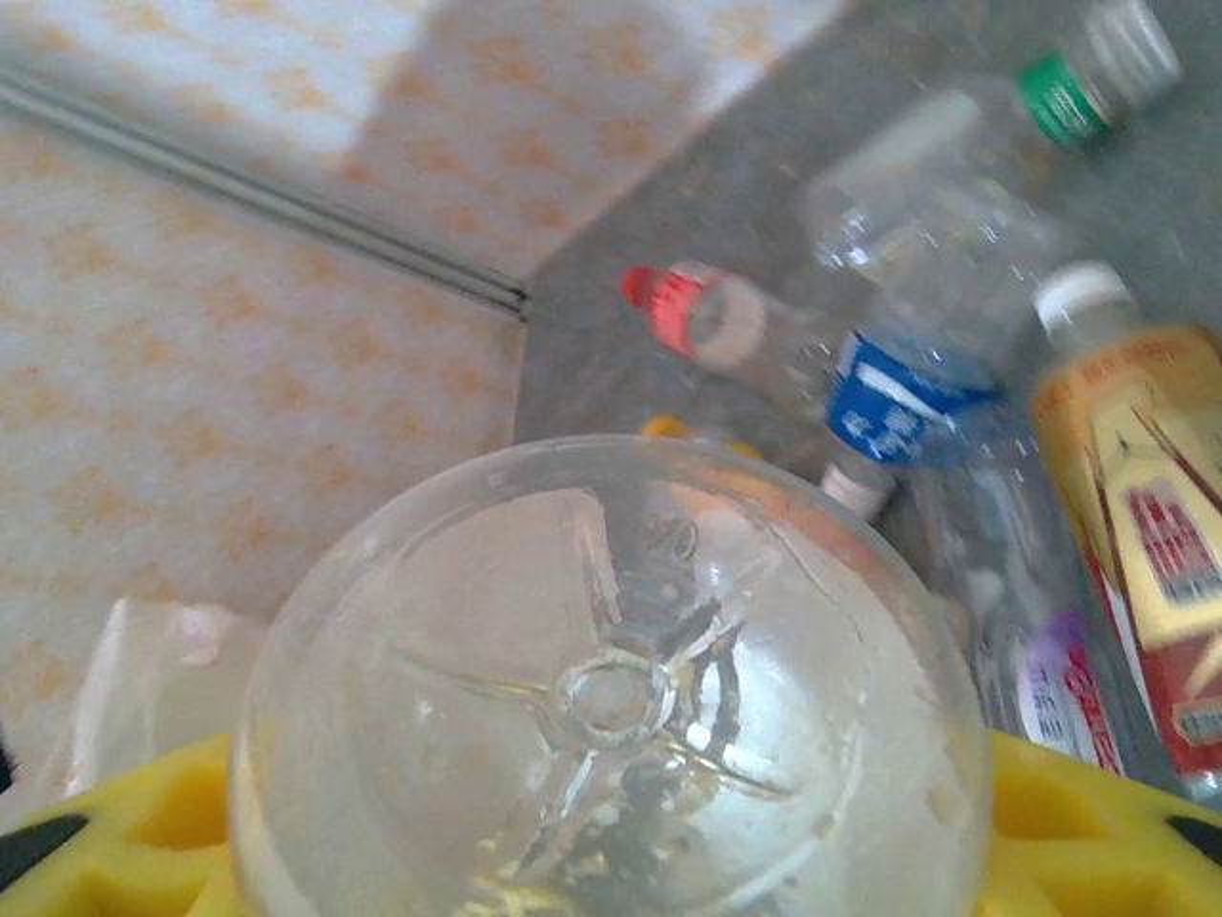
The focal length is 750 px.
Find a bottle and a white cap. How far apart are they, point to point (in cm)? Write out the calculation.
Bottle: at (694, 300), depth ≈ 46.2 cm
White cap: at (1083, 285), depth ≈ 28.3 cm
Difference in the image plane ≈ 13.5 cm
Depth difference = 46.2 − 28.3 = 17.9 cm
Straight-line distance = √(difference in the image plane² + depth difference²) = √(13.5² + 17.9²) = 22.4 cm
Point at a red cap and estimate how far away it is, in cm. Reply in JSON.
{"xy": [638, 277], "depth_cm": 56.3}
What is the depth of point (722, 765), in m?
0.067
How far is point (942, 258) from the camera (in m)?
0.309
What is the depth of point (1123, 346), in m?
0.249
